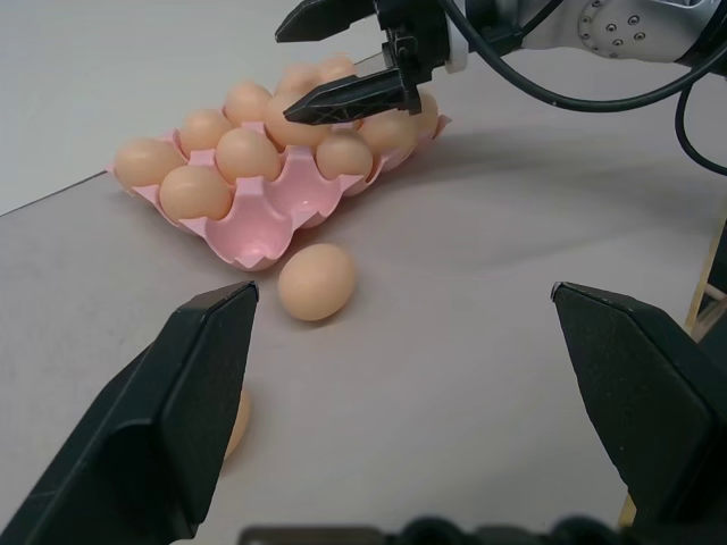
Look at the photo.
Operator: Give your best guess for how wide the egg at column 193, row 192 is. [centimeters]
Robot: 4.0 centimeters
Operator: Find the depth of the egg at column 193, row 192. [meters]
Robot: 0.255 meters
